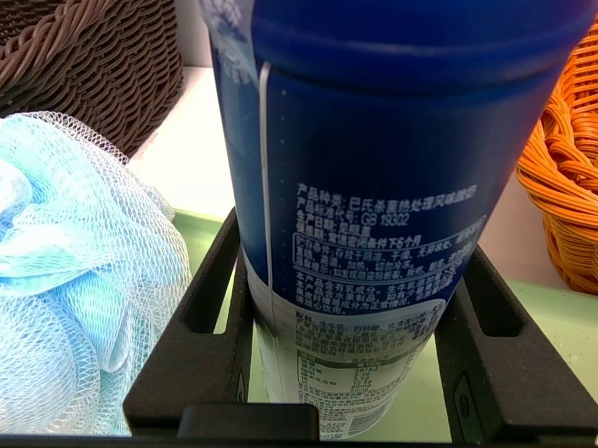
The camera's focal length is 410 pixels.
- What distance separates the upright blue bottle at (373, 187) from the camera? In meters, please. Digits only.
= 0.056
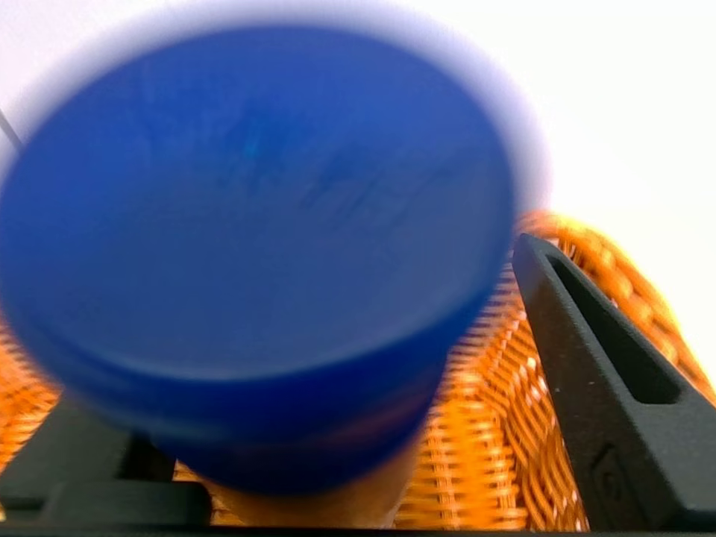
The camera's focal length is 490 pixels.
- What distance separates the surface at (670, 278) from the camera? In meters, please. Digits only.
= 0.268
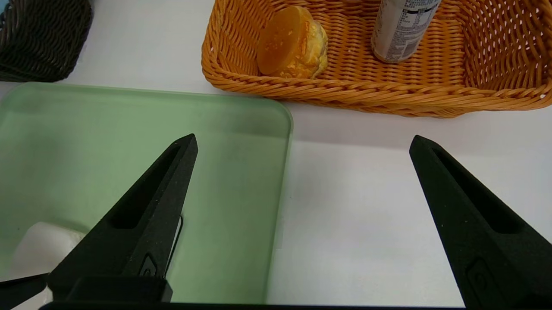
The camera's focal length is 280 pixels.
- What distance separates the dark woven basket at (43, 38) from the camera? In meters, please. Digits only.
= 0.327
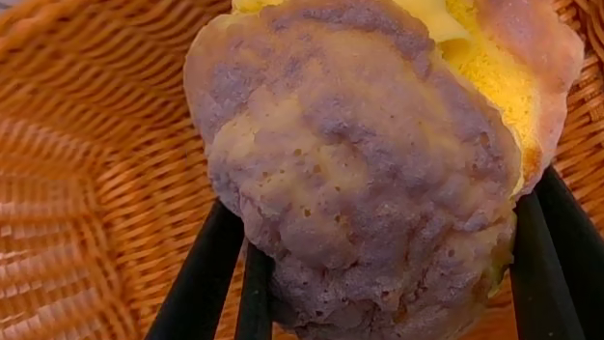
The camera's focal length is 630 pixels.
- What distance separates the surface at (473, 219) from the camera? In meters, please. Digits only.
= 0.097
